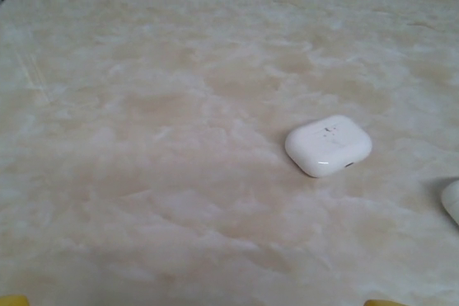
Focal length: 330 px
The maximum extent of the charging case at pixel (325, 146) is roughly 6 cm.
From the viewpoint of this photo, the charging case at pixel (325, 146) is 23 cm away.
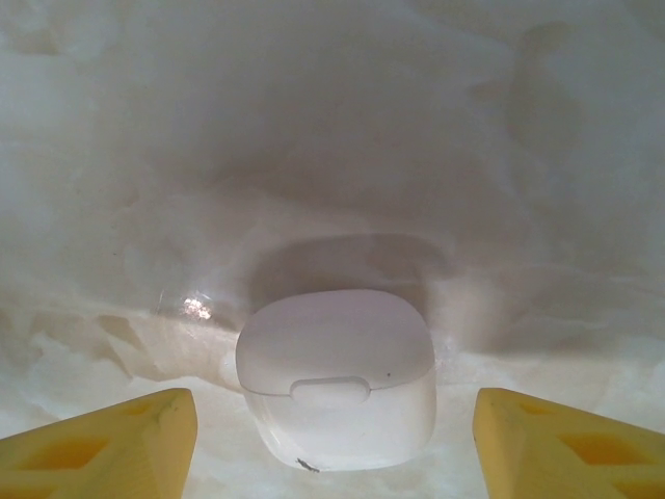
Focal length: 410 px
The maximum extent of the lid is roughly 4 cm.
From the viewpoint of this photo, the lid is 9 cm away.
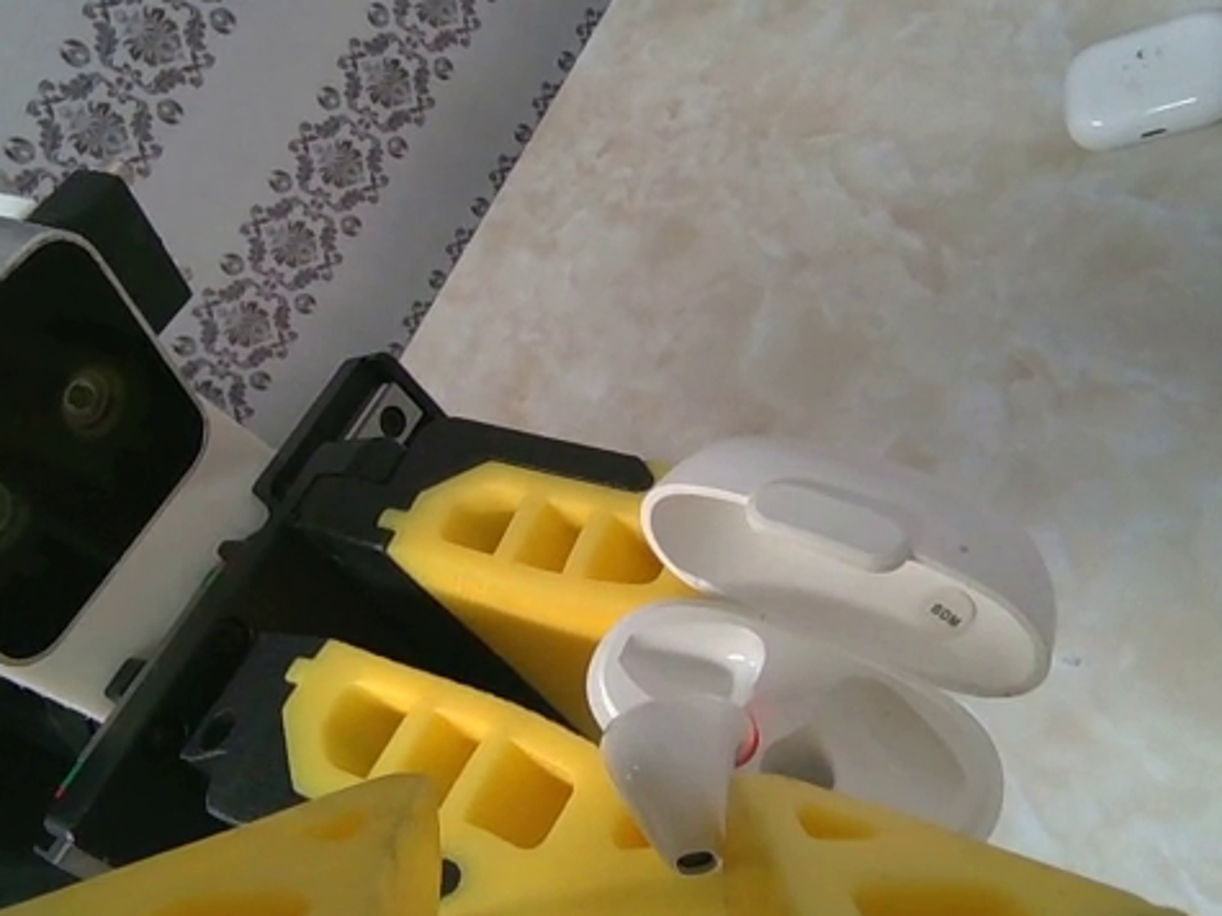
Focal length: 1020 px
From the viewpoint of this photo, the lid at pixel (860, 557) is 10 cm away.
